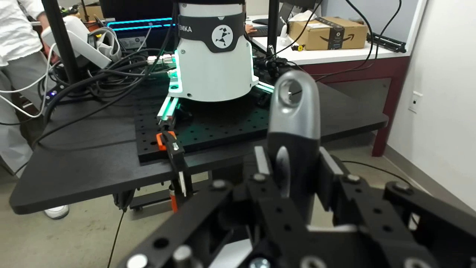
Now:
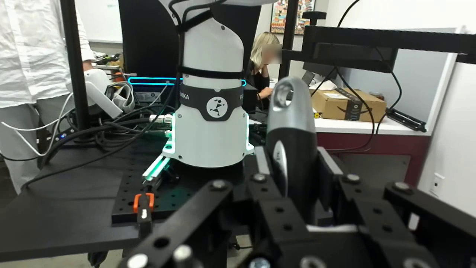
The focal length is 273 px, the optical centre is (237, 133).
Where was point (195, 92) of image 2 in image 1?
[198, 23]
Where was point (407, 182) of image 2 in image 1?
[387, 104]
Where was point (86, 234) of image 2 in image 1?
[120, 175]
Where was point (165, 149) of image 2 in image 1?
[171, 89]
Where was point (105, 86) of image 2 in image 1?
[85, 34]
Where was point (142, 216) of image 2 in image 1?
[175, 149]
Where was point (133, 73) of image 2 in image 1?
[111, 18]
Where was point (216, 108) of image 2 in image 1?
[222, 38]
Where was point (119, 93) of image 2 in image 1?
[102, 42]
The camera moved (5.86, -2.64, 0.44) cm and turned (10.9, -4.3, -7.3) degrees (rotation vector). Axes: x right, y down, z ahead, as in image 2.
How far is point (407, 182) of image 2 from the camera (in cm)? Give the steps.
In image 1: (387, 104)
Lens distortion: small
Corrected for the turn = (387, 104) rotated by (-10.9, 4.3, 7.3) degrees = (415, 178)
Shift in x = 415 − 407 = 8 px, too small to triangulate
Depth ≈ 169.2 cm
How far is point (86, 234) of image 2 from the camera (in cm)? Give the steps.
In image 1: (120, 175)
Lens distortion: small
Corrected for the turn = (120, 175) rotated by (-10.9, 4.3, 7.3) degrees = (131, 214)
Shift in x = 131 − 86 = 45 px
Pixels from centre = 131 − 237 = -106 px
Depth = (focal length × move right − pixels from centre × move ahead) ÷ shift = (273 × 5.86 − (-106) × 0.44) ÷ 45 = (1599.78 − (-46.64)) ÷ 45 = 1646.42 ÷ 45 = 36.6 cm
